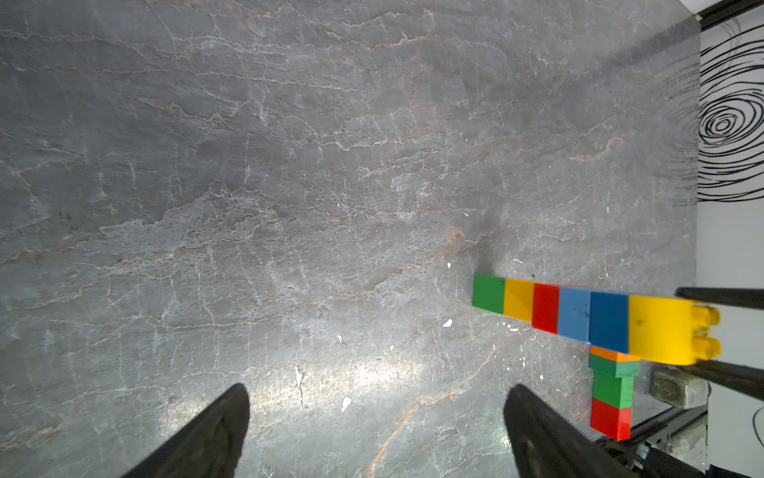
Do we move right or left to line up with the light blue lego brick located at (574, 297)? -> right
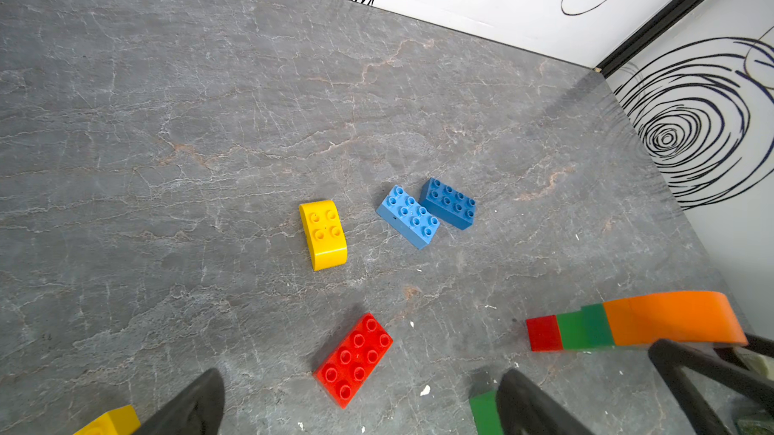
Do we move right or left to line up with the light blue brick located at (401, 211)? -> right
